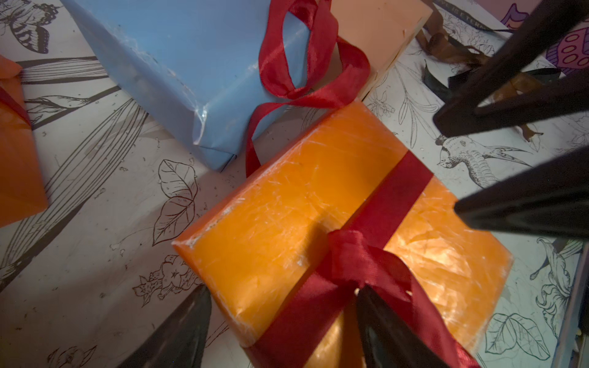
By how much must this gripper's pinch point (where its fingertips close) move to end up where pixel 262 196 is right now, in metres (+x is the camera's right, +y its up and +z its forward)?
(-0.011, 0.043, 0.006)

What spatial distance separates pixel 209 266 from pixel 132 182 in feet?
0.406

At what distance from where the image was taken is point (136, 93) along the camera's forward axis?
0.160 metres

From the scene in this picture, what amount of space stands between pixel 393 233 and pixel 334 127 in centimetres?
6.3

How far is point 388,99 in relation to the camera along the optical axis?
25.1 cm

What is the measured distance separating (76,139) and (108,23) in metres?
0.102

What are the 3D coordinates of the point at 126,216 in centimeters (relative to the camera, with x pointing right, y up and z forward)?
(-12.1, -2.5, 15.8)

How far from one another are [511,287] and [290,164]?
0.833ft

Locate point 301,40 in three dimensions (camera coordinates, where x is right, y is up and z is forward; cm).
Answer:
(1.3, 9.5, 15.0)

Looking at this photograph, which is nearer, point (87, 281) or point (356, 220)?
point (356, 220)

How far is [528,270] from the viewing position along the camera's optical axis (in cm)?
20.7

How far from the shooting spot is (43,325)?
0.130m

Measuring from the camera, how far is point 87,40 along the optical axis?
0.150 metres

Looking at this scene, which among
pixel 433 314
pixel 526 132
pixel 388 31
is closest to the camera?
pixel 433 314

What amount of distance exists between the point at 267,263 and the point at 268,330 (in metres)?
0.024

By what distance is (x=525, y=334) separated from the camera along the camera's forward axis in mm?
185

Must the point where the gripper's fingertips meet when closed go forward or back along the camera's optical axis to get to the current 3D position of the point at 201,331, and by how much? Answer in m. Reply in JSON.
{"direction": "back", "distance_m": 0.017}

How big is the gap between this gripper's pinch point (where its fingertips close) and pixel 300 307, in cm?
0.9

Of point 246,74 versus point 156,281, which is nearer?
point 246,74

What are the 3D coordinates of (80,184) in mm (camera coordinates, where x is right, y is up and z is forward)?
(-158, -3, 160)

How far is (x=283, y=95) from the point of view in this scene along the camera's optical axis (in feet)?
0.480

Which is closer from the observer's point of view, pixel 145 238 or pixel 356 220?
pixel 356 220

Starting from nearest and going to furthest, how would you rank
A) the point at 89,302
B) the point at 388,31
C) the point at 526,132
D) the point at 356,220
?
the point at 356,220
the point at 89,302
the point at 388,31
the point at 526,132

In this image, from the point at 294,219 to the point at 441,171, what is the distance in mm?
216

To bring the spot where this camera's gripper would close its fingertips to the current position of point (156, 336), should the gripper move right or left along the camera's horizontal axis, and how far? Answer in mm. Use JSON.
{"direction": "left", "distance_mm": 39}

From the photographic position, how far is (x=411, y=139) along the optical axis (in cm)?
23.7

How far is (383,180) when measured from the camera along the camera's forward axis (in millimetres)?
117
